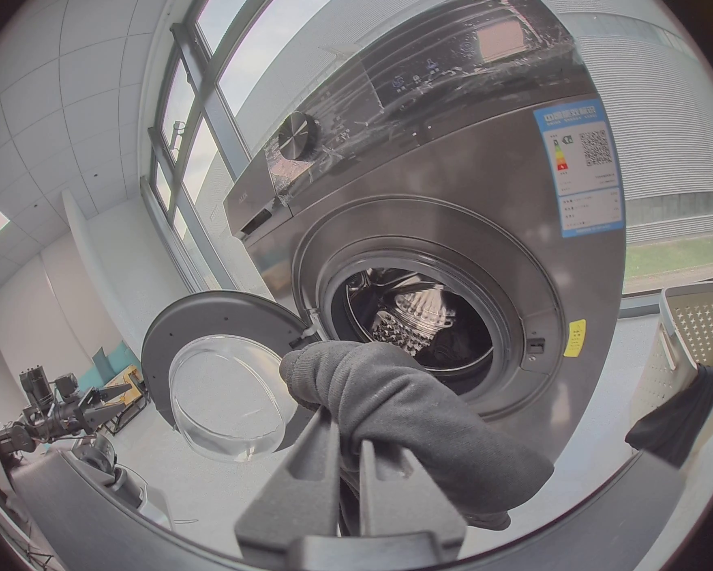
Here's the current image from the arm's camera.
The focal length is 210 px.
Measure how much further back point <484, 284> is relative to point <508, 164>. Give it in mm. 76
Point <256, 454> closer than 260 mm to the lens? Nope.
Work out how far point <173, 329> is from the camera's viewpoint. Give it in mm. 328
